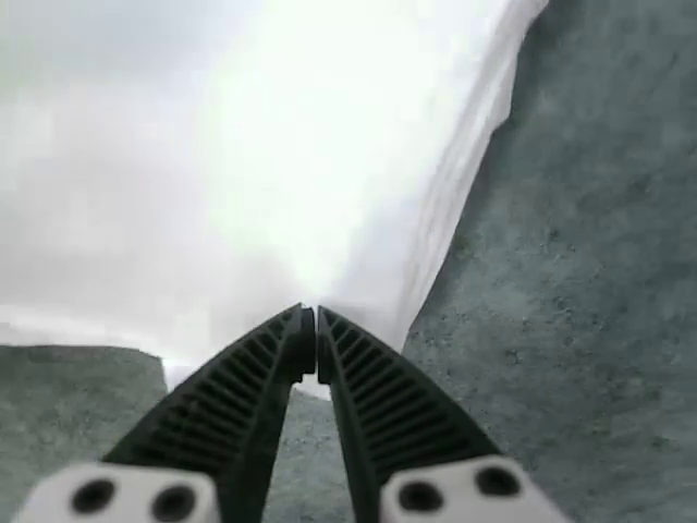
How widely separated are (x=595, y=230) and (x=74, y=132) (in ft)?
0.528

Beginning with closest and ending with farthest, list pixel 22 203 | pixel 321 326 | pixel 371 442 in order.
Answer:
pixel 371 442
pixel 321 326
pixel 22 203

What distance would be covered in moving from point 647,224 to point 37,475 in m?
0.270

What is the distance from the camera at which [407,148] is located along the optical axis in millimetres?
140

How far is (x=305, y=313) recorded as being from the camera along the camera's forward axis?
0.444 ft

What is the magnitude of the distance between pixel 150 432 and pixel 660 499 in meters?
0.220

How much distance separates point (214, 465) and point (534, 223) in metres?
0.118

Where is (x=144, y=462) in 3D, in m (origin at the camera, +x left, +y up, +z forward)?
(0.032, -0.034, 0.081)

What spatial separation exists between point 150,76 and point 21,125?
46mm

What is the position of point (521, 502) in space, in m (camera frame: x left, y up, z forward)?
(-0.026, -0.036, 0.072)

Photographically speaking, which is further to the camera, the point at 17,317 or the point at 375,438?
the point at 17,317

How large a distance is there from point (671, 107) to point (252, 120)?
0.383ft

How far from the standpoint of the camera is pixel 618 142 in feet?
0.467

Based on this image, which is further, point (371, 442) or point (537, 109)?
point (537, 109)

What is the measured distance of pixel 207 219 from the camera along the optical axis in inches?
6.09

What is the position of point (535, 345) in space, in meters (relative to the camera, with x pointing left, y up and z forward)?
(-0.068, -0.032, 0.176)

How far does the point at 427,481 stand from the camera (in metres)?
0.075

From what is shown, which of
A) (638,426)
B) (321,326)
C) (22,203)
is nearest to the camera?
(321,326)

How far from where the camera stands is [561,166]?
0.147 metres

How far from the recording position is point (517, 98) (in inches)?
5.43

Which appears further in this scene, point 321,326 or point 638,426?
point 638,426

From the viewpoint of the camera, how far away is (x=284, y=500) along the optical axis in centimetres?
22.6

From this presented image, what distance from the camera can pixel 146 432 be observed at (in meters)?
0.088
